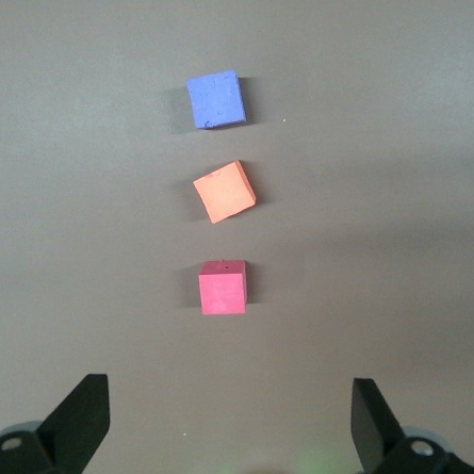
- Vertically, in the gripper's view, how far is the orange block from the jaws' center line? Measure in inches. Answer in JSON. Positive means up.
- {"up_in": 3.9}
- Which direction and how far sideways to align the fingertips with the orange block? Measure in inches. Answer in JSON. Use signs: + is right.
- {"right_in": -1.2}
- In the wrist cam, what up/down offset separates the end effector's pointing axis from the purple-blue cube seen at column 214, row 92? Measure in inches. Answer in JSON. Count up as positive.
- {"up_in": 8.6}
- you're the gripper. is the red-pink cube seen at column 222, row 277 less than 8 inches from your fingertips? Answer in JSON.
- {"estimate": false}
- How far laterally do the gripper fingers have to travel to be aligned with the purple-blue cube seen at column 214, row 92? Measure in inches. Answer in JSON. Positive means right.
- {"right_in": -1.6}
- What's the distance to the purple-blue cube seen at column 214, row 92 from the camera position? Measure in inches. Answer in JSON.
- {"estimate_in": 19.8}
